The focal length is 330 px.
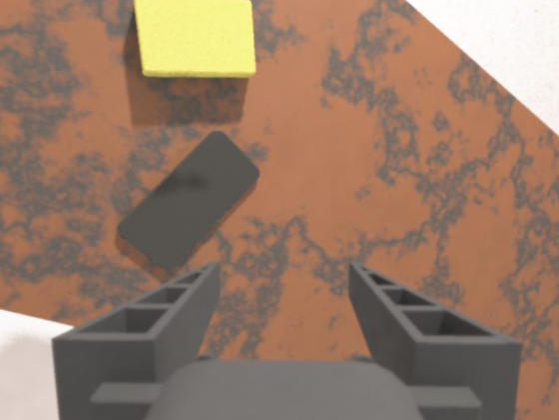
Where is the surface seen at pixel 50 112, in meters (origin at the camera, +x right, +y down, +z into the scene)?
(-0.216, -0.092, 0.308)

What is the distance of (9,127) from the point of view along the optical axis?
29.9 centimetres

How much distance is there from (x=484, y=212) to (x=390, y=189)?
19.2cm

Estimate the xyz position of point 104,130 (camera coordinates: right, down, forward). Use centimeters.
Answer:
(-17.5, -7.9, 32.6)

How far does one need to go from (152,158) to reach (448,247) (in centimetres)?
44.7

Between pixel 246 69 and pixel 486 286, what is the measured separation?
52.2 cm

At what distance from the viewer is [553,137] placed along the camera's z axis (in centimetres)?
56.2

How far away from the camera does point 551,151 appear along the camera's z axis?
0.566m

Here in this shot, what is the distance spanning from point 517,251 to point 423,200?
0.237 meters

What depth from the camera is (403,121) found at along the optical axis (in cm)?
44.9

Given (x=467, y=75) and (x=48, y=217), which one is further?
(x=467, y=75)

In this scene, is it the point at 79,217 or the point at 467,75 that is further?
the point at 467,75

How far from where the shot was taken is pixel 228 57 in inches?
13.03

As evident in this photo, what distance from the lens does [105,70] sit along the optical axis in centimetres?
31.8

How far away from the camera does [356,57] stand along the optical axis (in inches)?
16.11

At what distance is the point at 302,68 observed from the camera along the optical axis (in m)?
0.387

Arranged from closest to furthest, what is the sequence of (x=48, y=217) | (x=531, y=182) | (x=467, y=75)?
(x=48, y=217), (x=467, y=75), (x=531, y=182)
